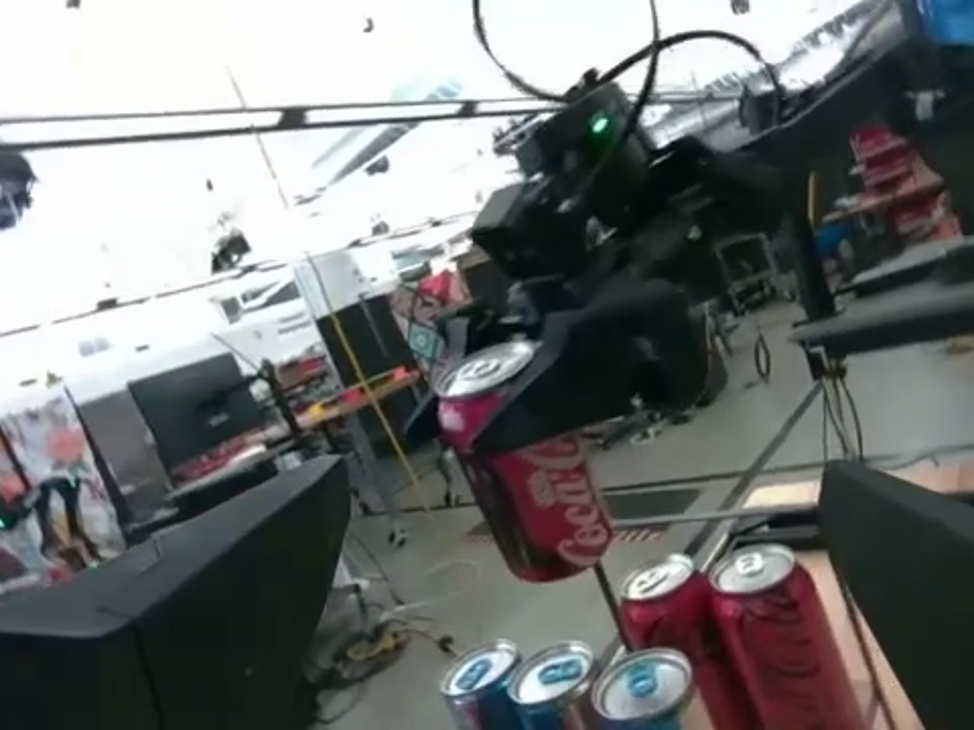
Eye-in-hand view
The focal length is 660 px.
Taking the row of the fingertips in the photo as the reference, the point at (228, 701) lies below it.
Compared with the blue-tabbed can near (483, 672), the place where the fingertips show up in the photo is higher.
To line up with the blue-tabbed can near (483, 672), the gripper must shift left.
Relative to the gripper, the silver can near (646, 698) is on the right.
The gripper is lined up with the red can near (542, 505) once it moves 0.3 cm to the left and 12.3 cm down.
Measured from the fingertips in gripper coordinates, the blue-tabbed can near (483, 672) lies 3.7 cm to the left, 25.2 cm down and 21.4 cm forward.
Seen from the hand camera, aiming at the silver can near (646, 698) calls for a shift down.
